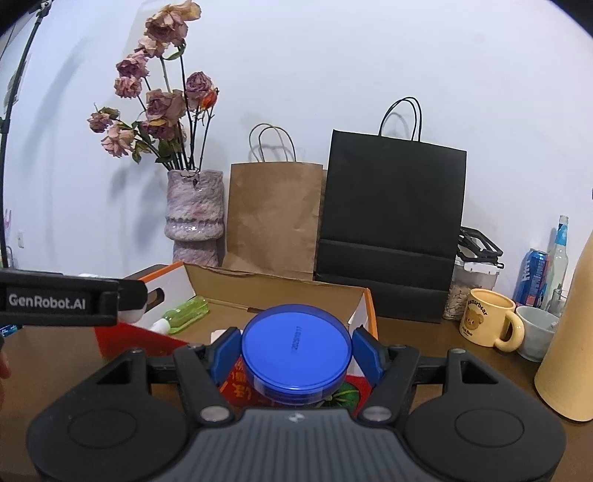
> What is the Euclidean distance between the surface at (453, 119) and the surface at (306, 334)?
23.2 inches
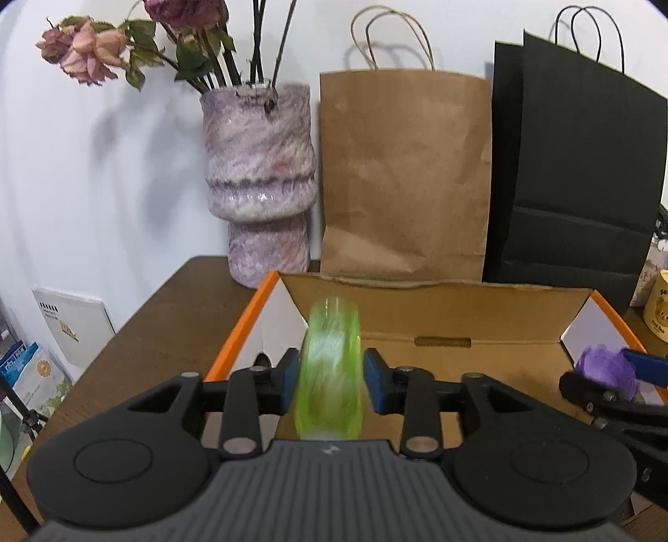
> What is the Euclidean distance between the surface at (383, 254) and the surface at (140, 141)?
17.2 inches
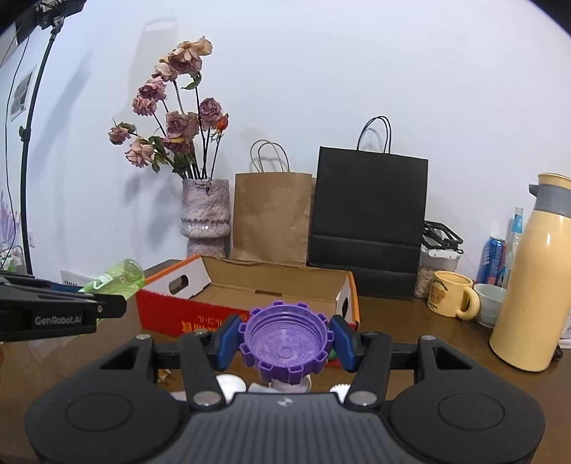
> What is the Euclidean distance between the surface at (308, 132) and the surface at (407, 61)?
14.6 inches
